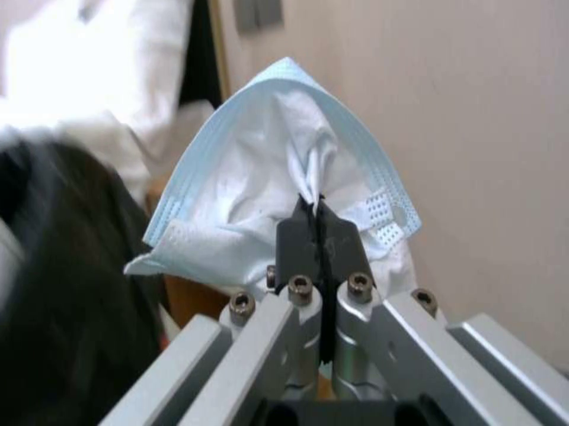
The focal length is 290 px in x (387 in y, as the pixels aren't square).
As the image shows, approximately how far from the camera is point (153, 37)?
828 mm

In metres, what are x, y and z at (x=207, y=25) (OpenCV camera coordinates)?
(-0.249, -0.452, 0.919)

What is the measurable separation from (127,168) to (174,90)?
299mm

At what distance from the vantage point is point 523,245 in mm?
605

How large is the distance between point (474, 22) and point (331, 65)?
318mm

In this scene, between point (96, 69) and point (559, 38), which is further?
point (96, 69)

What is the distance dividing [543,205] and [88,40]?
1.242 meters

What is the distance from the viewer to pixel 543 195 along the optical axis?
1.845 feet

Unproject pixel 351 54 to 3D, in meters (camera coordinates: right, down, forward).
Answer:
(0.168, -0.296, 0.714)

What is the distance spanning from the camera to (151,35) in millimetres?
827

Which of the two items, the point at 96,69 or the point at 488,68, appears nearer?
the point at 488,68

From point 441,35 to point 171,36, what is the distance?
0.719 meters

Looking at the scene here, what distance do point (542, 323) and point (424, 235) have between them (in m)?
0.275

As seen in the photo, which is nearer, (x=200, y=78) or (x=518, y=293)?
(x=518, y=293)

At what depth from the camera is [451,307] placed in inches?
28.84

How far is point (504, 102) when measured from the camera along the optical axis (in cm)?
56.0

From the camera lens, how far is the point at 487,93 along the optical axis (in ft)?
1.877

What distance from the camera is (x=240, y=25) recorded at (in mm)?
886

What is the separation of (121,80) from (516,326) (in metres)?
1.109

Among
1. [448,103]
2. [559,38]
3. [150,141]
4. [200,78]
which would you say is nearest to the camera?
[559,38]

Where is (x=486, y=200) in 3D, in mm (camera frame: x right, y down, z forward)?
(442, -20, 622)

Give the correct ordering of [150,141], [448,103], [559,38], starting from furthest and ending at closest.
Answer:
[150,141] → [448,103] → [559,38]

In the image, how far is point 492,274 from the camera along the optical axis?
2.147 ft
